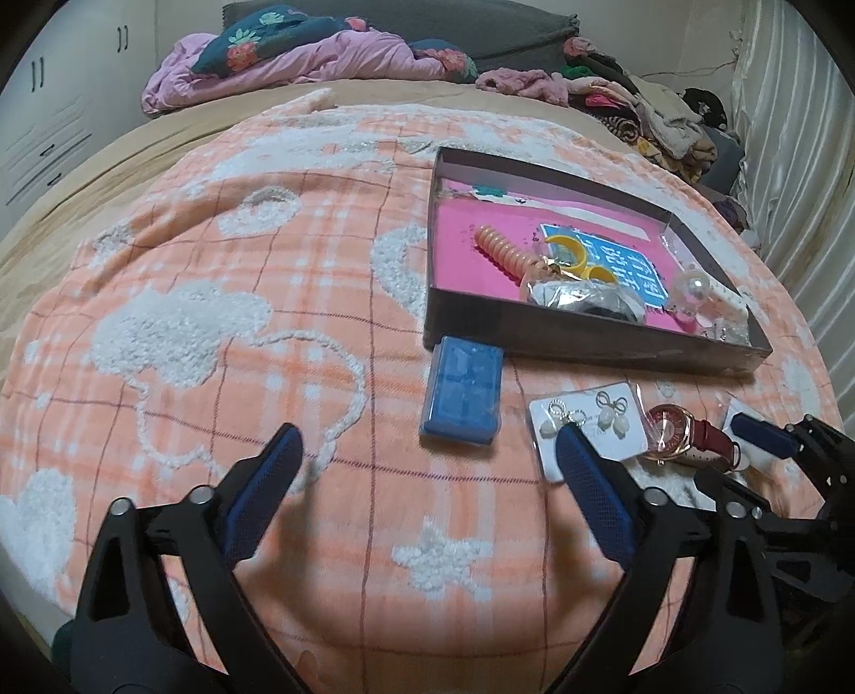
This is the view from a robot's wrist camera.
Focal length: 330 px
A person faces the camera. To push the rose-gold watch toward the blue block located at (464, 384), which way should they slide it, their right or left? right
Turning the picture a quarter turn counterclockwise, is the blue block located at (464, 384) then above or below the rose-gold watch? below
